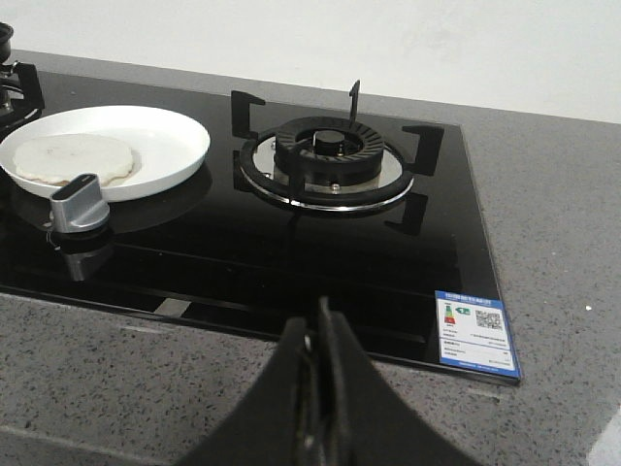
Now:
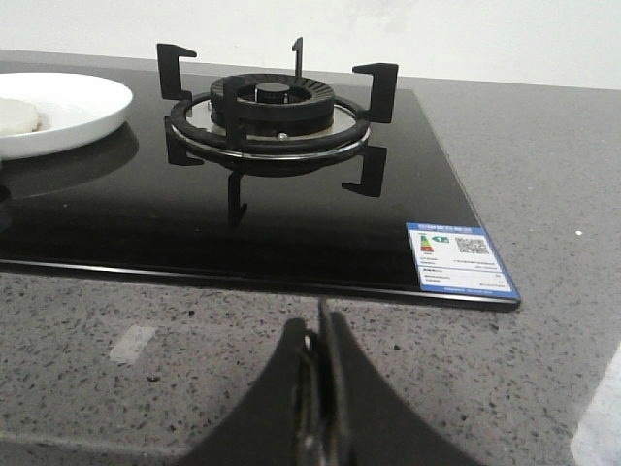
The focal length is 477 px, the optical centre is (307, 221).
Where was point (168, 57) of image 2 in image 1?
[240, 103]
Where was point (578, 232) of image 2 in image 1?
[588, 307]
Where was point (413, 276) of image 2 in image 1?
[436, 346]
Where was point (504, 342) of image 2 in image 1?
[501, 414]
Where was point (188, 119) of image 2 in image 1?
[255, 161]
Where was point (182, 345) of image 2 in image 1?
hidden
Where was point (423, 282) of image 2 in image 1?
[442, 355]
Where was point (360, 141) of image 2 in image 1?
[404, 192]
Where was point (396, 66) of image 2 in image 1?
[442, 130]
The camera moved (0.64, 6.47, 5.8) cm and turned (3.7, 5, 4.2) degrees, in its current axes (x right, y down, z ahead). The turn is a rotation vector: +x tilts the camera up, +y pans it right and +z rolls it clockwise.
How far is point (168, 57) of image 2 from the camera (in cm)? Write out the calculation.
In image 1: (240, 103)
Lens distortion: small
With the camera's turn undone = (240, 103) rotated by (-3.7, -5, -4.2) degrees = (191, 140)
Shift in y = 140 - 57 = 83 px
Pixels from centre = 140 - 221 = -81 px
Depth = (focal length · move down - pixels from centre · move ahead) / shift = (477 · 6.47 - (-81) · 5.8) / 83 = (3086.19 - (-469.8)) / 83 = 3555.99 / 83 = 42.8 cm
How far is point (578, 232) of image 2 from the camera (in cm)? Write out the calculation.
In image 1: (588, 307)
Lens distortion: small
With the camera's turn undone = (588, 307) rotated by (-3.7, -5, -4.2) degrees = (544, 316)
Shift in y = 316 - 232 = 84 px
Pixels from centre = 316 - 221 = 95 px
Depth = (focal length · move down - pixels from centre · move ahead) / shift = (477 · 6.47 - 95 · 5.8) / 84 = (3086.19 - 551) / 84 = 2535.19 / 84 = 30.2 cm
